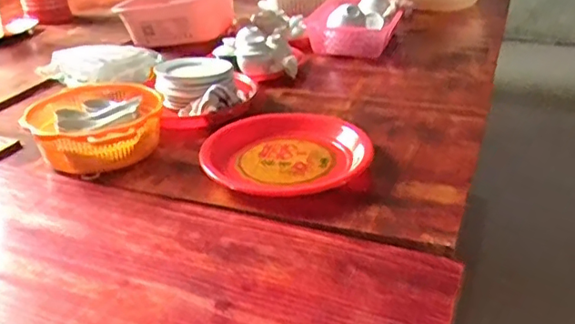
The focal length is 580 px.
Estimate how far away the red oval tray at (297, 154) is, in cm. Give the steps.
Endpoints: (199, 153), (374, 153)
Physical span ~ 27.1 cm
Span in pixels = 374 - 199 = 175 px
Distance from the camera = focal length * physical span / span in pixels = 580 * 27.1 / 175 = 89.8 cm
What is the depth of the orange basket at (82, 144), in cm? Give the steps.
Endpoints: (18, 123), (162, 108)
Physical span ~ 23.7 cm
Span in pixels = sqrt((162 - 18)**2 + (123 - 108)**2) = 145 px
Distance from the camera = focal length * physical span / span in pixels = 580 * 23.7 / 145 = 94.8 cm
